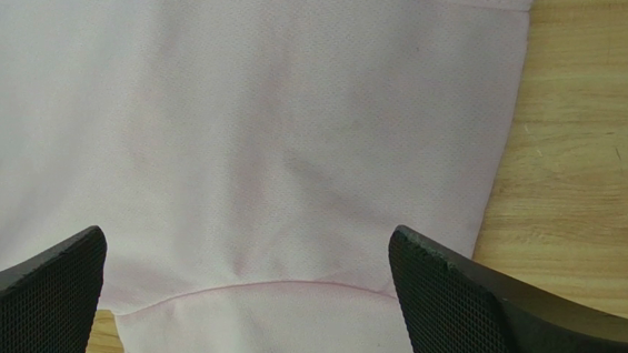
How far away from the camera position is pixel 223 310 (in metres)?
0.26

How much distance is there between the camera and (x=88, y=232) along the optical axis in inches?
5.07

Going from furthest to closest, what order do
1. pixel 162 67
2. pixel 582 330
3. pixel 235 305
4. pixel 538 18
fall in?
pixel 235 305 → pixel 162 67 → pixel 538 18 → pixel 582 330

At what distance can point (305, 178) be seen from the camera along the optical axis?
22.5 cm

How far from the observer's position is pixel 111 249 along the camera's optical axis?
0.863 ft

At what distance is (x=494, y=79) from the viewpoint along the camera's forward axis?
19.7 cm

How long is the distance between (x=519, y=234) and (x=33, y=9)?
259 millimetres

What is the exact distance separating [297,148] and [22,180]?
0.562 feet

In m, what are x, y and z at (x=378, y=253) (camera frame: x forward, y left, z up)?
(0.227, -0.029, -0.036)

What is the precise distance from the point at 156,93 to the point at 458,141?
0.467 feet

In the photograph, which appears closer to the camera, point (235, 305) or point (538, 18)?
point (538, 18)

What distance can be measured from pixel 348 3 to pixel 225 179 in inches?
3.91

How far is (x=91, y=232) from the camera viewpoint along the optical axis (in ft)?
0.43

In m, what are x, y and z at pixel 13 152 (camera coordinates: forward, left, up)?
(0.262, 0.177, 0.014)

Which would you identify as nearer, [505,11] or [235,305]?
[505,11]

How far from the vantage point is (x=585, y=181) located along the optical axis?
0.656 feet

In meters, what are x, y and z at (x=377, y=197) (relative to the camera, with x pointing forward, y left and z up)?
(0.220, -0.028, -0.009)

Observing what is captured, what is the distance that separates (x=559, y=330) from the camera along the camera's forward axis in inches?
2.88

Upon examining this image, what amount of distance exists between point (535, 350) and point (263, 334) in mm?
195

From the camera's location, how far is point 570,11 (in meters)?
0.19

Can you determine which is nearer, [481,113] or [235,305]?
[481,113]

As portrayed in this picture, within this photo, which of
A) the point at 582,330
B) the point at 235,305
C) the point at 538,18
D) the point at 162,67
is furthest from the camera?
the point at 235,305

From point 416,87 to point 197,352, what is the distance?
186 millimetres
